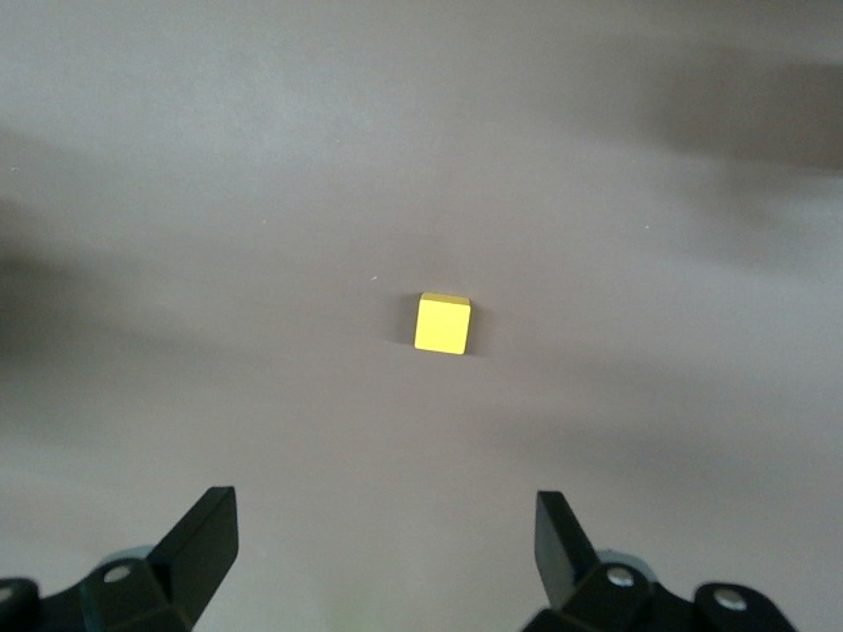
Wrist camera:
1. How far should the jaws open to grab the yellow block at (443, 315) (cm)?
5.0 cm.
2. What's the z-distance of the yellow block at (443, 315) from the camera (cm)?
49.8 cm.
